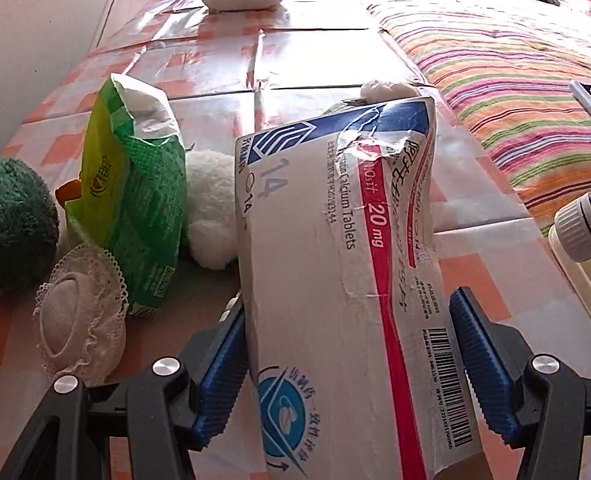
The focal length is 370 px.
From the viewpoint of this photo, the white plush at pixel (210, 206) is 0.213m away.
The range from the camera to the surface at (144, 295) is 0.192m.
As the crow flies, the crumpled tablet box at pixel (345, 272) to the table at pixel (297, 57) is 0.477m.
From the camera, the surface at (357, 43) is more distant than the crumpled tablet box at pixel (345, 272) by 0.440m.
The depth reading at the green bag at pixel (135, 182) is 0.197m.
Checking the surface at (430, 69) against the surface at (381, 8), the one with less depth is the surface at (430, 69).
